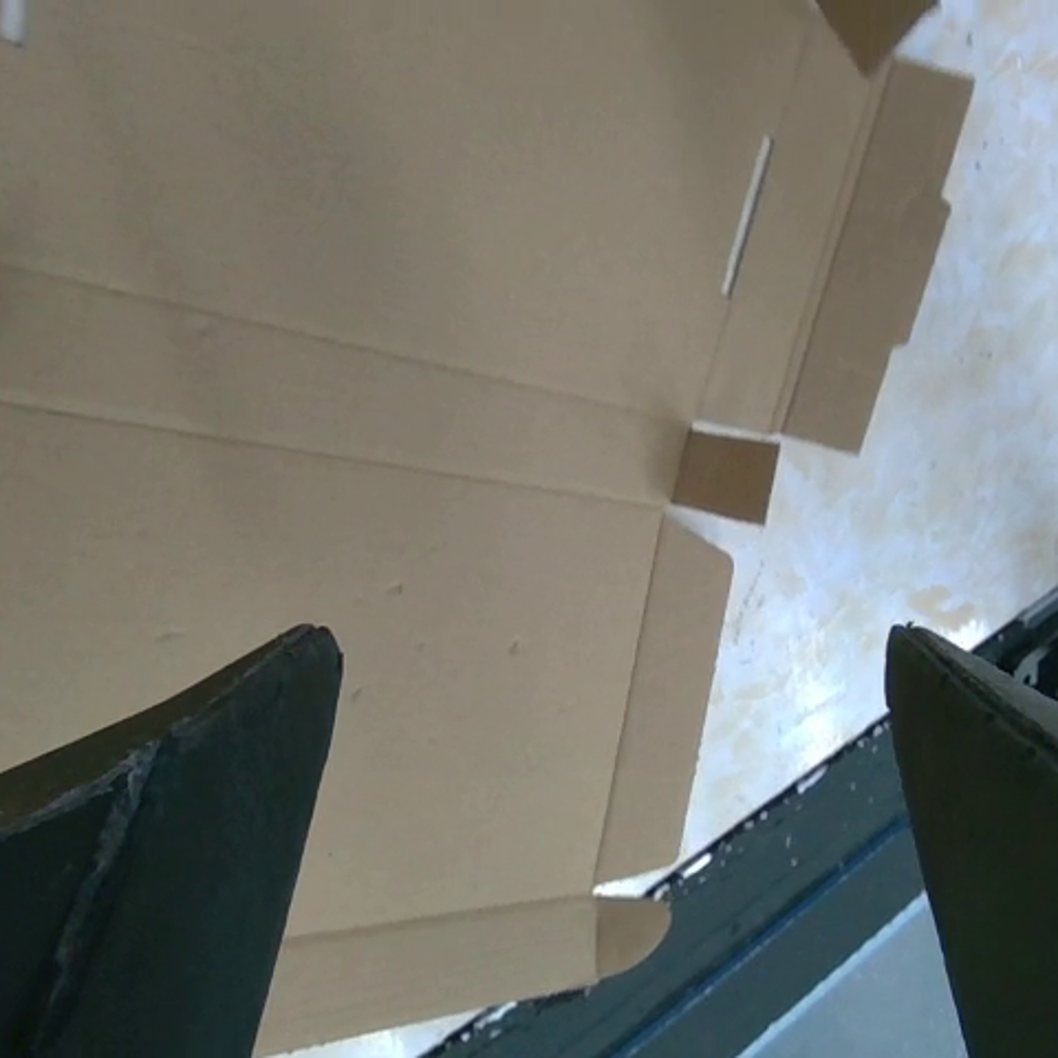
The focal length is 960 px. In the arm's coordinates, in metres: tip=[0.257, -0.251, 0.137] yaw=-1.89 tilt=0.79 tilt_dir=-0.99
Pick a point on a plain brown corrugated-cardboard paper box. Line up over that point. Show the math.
Plain brown corrugated-cardboard paper box: at (408, 247)
Going straight down, the gripper lands at: (354, 490)
Gap right in the picture ≈ 0.016 m
Gap up in the picture ≈ 0.062 m
Picture right, in the arm's axes = (cos(yaw), sin(yaw)) = (cos(-1.89), sin(-1.89)) = (-0.314, -0.949)
Picture up, in the arm's axes = (-sin(yaw), cos(yaw)) = (0.949, -0.314)
Move = gap right × picture right + gap up × picture up = 0.016 × (-0.314, -0.949) + 0.062 × (0.949, -0.314) = (0.054, -0.035) m
New position = tip + move = (0.257, -0.251) + (0.054, -0.035) = (0.311, -0.286) m
Distance to move = √(0.054² + (-0.035)²) = 0.064 m
Lined up before the move (within 0.02 m)? 0.064 ≥ 0.02, so no
